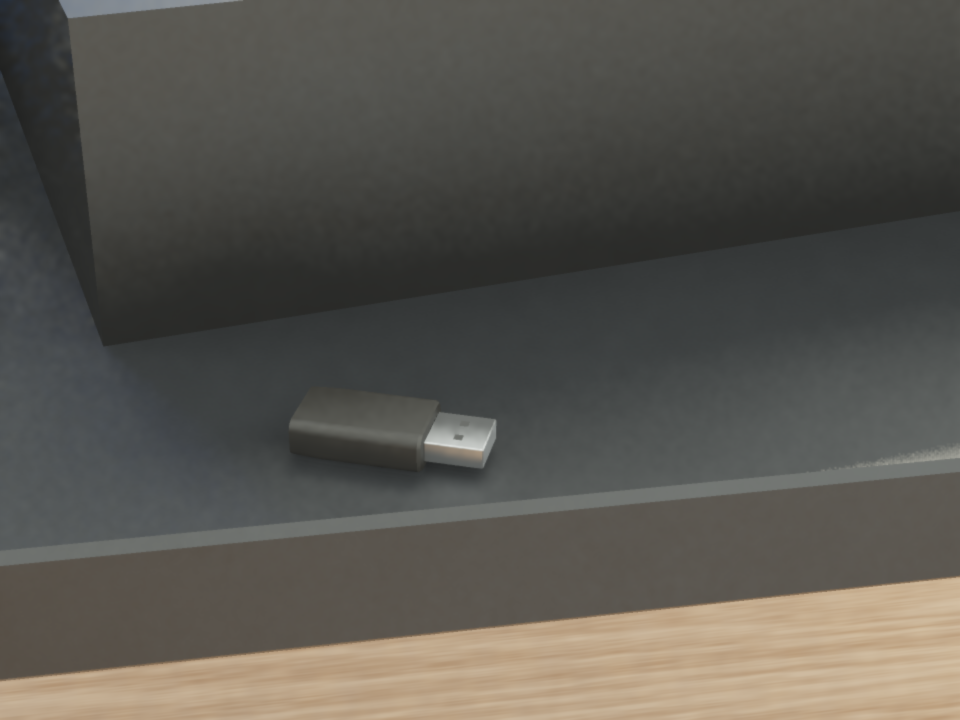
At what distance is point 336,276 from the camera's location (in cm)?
40.8

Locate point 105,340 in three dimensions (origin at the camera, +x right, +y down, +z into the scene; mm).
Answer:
(-82, -4, 396)

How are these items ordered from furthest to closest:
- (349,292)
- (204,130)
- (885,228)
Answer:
1. (885,228)
2. (349,292)
3. (204,130)

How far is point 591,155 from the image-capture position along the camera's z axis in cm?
41.7

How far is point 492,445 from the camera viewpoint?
1.174ft

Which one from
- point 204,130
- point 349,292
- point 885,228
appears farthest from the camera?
point 885,228

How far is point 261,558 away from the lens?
33.8cm

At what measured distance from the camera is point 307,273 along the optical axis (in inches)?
15.96

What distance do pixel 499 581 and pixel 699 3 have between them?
144mm

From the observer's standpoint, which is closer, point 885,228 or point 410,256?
point 410,256

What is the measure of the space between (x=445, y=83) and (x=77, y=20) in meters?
0.081

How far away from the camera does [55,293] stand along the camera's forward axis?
1.372 ft

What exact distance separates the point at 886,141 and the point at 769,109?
1.41 inches

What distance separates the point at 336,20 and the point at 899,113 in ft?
0.483

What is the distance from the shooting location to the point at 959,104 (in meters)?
0.446

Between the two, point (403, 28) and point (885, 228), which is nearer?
point (403, 28)

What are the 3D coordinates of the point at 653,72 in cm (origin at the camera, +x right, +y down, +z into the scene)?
(4.0, -6.6, 41.2)

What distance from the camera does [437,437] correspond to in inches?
13.87

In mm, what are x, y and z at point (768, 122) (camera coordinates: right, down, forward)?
(69, -57, 429)

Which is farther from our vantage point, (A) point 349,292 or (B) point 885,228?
(B) point 885,228

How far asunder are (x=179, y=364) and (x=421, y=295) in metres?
0.061

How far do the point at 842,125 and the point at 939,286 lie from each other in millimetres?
46

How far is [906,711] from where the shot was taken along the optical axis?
1.418 meters
